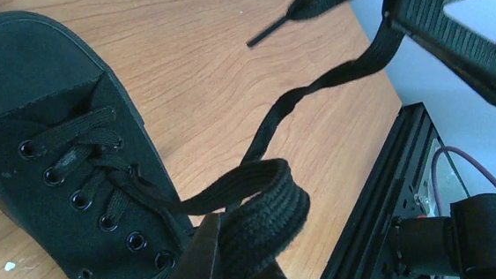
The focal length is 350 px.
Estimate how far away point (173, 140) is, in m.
0.26
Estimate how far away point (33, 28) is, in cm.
17.1
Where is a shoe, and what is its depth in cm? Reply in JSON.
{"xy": [54, 141], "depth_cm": 16.0}
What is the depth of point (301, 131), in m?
0.37
